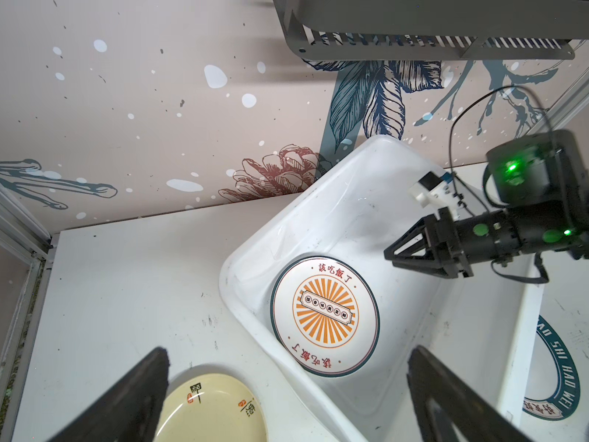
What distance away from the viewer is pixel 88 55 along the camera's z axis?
0.285m

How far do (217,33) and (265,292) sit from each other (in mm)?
356

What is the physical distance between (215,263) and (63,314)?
0.744 feet

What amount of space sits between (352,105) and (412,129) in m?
0.193

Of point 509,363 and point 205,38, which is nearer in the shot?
point 509,363

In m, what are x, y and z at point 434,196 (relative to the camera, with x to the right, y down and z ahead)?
(0.215, -0.036, 0.388)

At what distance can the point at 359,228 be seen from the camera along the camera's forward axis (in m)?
0.531

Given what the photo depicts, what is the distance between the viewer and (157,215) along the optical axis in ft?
1.644

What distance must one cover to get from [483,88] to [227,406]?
741 mm

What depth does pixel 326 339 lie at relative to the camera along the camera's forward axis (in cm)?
39.3

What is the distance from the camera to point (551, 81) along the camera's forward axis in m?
0.590

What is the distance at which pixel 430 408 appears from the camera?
3.27 inches

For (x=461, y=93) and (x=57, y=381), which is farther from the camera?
(x=461, y=93)

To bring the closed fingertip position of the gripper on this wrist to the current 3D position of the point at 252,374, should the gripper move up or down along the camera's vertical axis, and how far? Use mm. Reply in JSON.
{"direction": "down", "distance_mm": 156}

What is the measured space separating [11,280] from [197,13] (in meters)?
0.490

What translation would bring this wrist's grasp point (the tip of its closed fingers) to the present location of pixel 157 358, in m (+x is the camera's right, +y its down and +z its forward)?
(-0.044, -0.004, -0.009)

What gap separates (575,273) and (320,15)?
2.435ft

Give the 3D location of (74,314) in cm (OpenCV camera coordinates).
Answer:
(-33.1, 13.1, 36.6)

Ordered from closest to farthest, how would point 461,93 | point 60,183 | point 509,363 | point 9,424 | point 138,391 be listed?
point 138,391 < point 509,363 < point 9,424 < point 60,183 < point 461,93

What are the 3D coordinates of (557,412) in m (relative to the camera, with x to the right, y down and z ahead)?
(0.399, 0.272, 0.396)

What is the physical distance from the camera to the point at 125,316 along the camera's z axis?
0.375 m

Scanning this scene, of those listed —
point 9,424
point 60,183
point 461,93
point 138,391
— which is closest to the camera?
point 138,391

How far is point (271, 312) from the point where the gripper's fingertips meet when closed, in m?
0.311

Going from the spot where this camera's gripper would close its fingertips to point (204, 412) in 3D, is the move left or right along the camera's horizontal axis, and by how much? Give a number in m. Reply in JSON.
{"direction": "left", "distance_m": 0.114}

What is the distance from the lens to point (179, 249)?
0.448 metres

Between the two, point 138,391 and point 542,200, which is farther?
point 542,200

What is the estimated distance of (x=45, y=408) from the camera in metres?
0.305
